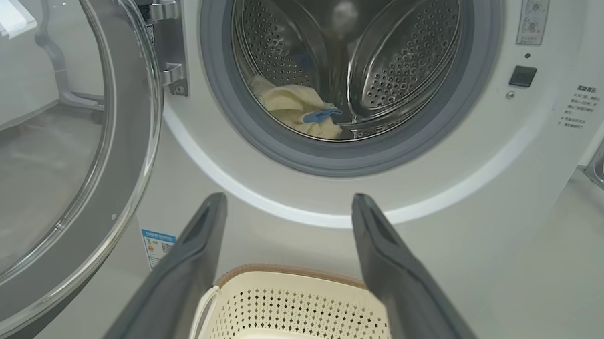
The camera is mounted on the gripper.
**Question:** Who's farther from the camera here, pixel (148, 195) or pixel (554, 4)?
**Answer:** pixel (148, 195)

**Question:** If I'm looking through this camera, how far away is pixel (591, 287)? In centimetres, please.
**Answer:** 71.2

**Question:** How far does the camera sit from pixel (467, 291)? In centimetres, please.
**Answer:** 50.1

